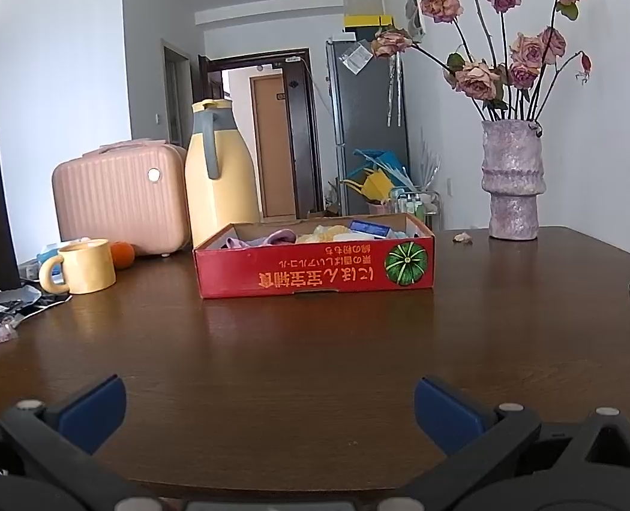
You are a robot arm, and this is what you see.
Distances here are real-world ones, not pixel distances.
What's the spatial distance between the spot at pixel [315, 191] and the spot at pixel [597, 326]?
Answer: 4.85m
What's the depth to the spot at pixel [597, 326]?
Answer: 0.43m
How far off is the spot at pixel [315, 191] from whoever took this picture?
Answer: 5.20m
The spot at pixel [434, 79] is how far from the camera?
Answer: 2.27m
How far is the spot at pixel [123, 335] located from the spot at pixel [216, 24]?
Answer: 4.98m
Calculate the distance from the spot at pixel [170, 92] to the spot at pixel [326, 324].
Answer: 3.97m
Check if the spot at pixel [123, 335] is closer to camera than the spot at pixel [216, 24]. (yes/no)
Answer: Yes
